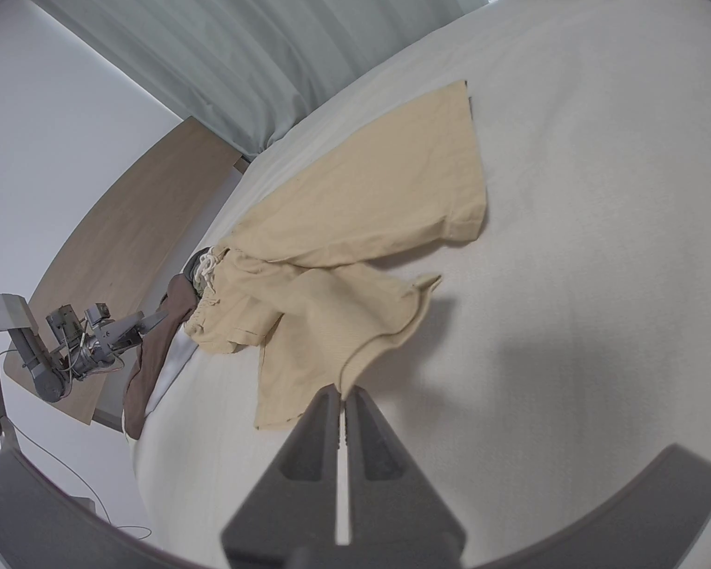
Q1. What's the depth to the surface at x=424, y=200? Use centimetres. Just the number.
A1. 16.2

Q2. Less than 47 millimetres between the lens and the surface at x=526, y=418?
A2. no

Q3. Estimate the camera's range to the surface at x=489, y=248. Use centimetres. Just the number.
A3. 13.4

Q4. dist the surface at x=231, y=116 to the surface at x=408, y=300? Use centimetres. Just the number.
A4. 144.1

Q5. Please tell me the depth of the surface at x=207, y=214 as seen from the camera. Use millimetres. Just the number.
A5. 1034

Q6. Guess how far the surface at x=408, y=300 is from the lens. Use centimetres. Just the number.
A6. 13.0

